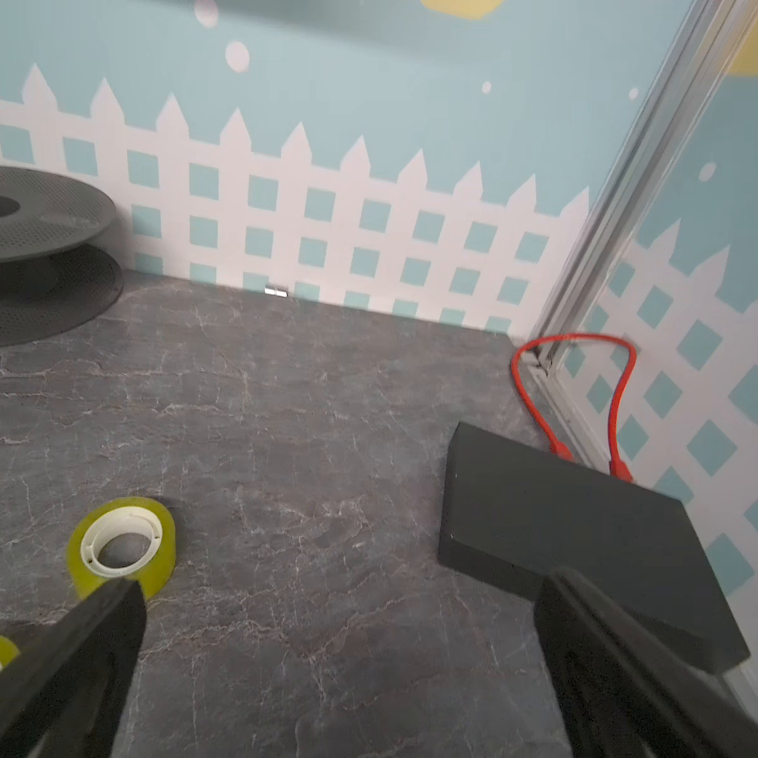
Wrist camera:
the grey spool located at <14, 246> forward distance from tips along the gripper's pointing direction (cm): 24.1
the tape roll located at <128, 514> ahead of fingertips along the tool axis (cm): 10.3
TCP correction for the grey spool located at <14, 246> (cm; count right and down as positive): [-23.4, -2.5]
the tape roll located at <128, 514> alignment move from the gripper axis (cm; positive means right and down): [-11.2, 7.5]
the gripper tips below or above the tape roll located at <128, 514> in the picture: below
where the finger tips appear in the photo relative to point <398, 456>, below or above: below
